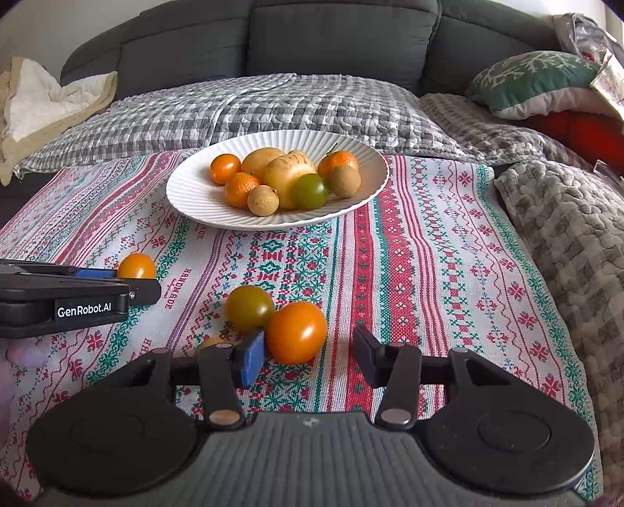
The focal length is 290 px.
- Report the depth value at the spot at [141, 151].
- The camera is 0.410 meters from the spot at [141, 151].
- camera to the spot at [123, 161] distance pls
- Depth: 0.392 meters.
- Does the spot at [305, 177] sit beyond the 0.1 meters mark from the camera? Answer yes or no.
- Yes.
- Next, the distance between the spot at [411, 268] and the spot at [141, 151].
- That's roughly 0.461 meters.
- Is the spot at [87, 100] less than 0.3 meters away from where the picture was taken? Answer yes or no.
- No.
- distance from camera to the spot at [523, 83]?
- Maybe 0.309 meters.
